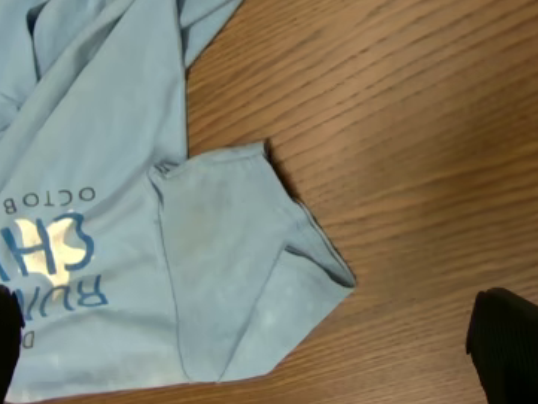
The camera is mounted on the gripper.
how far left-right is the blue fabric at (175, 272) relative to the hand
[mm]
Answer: 58 millimetres left
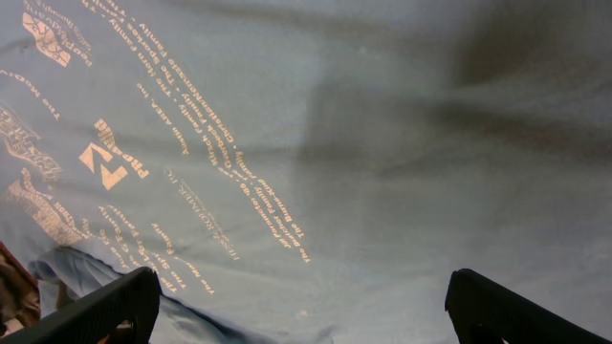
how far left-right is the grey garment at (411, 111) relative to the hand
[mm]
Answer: 50 millimetres right
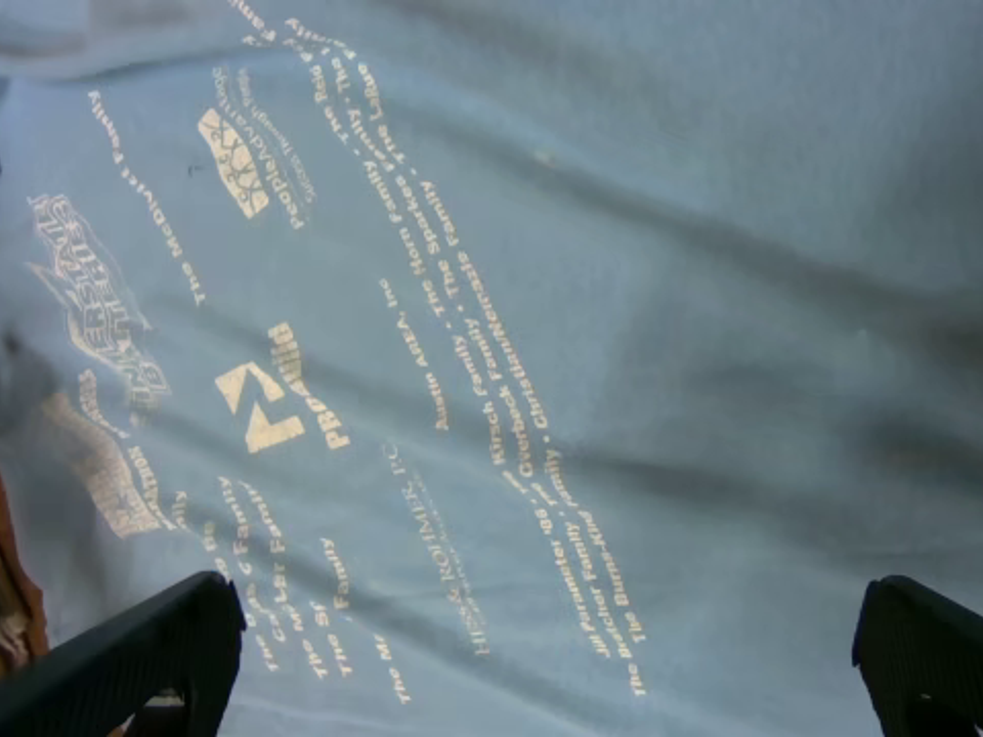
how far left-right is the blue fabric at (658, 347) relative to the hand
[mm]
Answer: 30 millimetres right
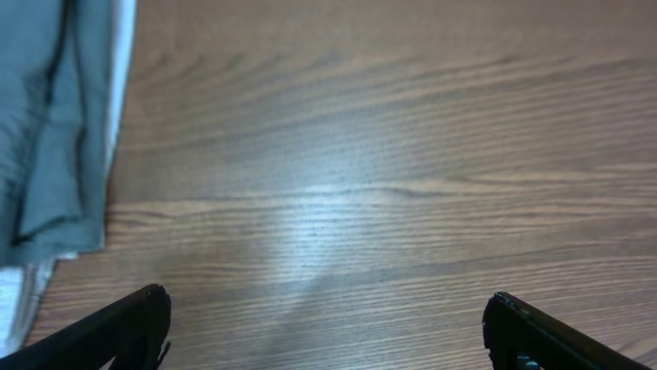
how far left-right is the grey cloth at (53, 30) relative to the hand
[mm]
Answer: 161 millimetres left
